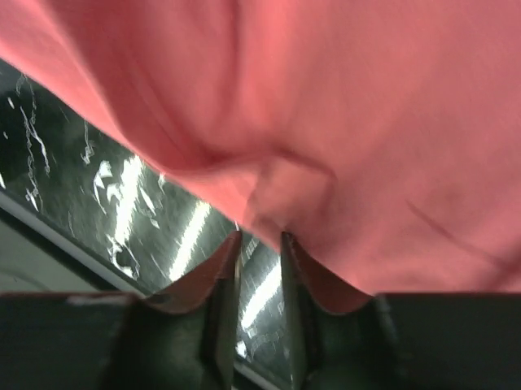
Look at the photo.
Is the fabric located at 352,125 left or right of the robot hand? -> right
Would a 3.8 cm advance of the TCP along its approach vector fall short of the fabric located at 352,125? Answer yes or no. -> no
